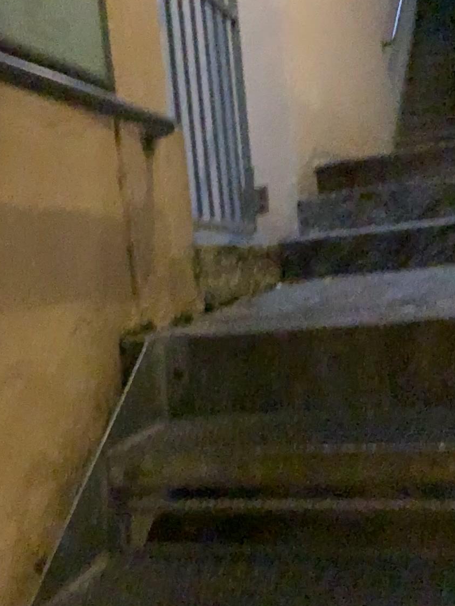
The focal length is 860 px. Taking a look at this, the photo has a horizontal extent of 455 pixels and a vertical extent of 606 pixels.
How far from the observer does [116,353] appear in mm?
1865

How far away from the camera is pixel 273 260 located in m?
3.01

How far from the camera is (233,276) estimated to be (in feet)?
8.79

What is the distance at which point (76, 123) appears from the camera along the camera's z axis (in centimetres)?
174

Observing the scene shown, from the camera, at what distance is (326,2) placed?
14.9 feet

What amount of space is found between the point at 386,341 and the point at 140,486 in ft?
2.00

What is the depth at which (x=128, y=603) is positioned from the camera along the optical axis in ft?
4.19

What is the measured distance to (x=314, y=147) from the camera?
395 centimetres

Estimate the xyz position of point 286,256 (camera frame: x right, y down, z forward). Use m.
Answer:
(0.21, -0.17, 3.15)

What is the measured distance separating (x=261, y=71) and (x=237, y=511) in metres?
2.54

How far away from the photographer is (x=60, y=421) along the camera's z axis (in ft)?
5.15

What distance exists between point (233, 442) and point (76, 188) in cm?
61

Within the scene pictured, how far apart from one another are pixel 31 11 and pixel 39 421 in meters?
0.76

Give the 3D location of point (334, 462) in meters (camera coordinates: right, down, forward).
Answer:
(0.17, 0.25, 1.36)

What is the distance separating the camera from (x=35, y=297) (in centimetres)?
152

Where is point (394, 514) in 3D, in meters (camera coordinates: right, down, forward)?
(0.27, 0.34, 1.39)
